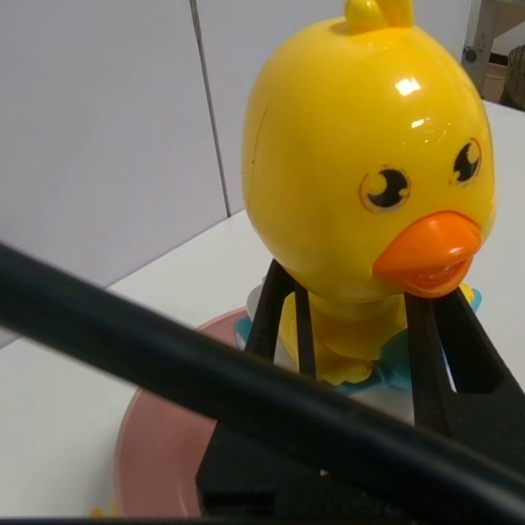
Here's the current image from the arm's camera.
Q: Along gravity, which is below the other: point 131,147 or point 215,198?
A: The one that's lower is point 215,198.
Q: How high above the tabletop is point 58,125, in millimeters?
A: Point 58,125 is 136 millimetres above the tabletop.
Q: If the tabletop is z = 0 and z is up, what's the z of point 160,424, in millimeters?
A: Relative to the tabletop, the height of point 160,424 is 59 millimetres.
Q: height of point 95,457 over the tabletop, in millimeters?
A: Relative to the tabletop, the height of point 95,457 is 0 millimetres.
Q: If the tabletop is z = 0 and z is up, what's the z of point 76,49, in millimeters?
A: Point 76,49 is 176 millimetres above the tabletop.
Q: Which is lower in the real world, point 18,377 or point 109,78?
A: Of point 18,377 and point 109,78, point 18,377 is lower.
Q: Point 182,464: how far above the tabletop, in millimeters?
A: Relative to the tabletop, the height of point 182,464 is 43 millimetres.
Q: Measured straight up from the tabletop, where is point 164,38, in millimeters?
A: Point 164,38 is 167 millimetres above the tabletop.
